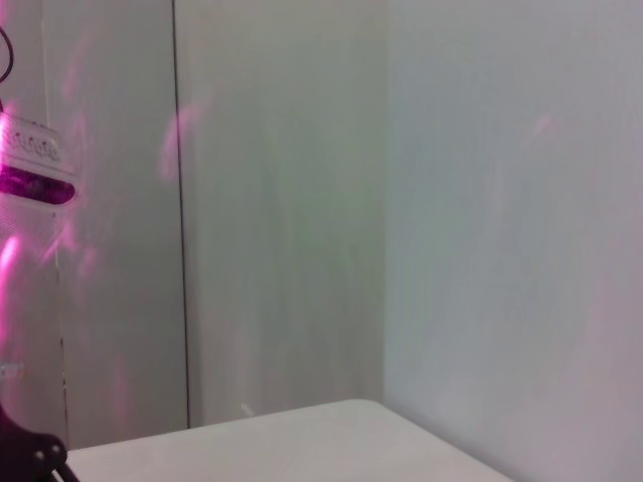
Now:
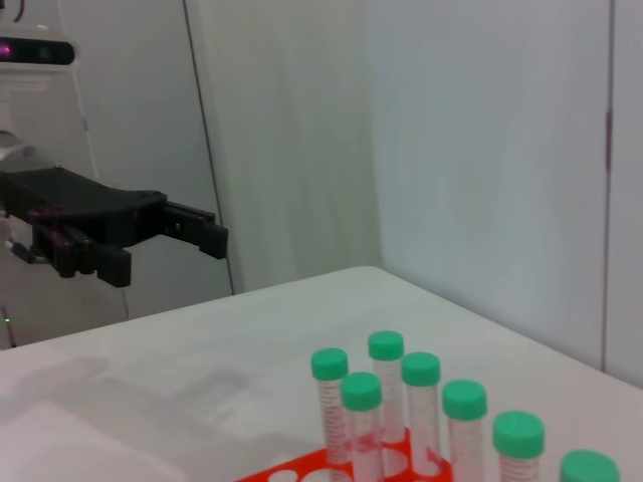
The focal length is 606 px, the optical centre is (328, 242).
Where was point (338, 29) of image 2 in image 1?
[348, 127]
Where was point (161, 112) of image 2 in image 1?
[136, 199]
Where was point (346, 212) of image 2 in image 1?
[337, 327]
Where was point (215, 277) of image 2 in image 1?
[171, 385]
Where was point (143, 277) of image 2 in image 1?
[88, 379]
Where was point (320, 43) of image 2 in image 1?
[326, 141]
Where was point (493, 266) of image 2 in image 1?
[542, 420]
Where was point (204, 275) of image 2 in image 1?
[159, 382]
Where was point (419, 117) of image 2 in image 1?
[449, 228]
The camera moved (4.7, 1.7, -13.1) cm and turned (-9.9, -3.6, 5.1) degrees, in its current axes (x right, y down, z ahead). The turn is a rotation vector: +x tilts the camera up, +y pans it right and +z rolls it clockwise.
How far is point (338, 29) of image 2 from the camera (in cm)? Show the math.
Match in image 1: (348, 127)
Lens distortion: small
Without the rotation = (348, 127) rotated by (9.9, 3.6, -5.1) degrees = (373, 10)
Parallax in x = 373 − 338 = 35 px
Pixels from centre = 373 − 328 = 45 px
Depth = (focal length × move right − pixels from centre × move ahead) / parallax = (606 × 4.7 − 45 × (-13.1)) / 35 = (2848.2 − (-589.5)) / 35 = 3437.7 / 35 = 98.2 cm
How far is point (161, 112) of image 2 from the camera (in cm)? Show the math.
Match in image 1: (136, 199)
Lens distortion: small
Without the rotation = (136, 199) rotated by (9.9, 3.6, -5.1) degrees = (165, 109)
Parallax in x = 165 − 161 = 4 px, too small to triangulate
Estimated depth ≈ 160.7 cm
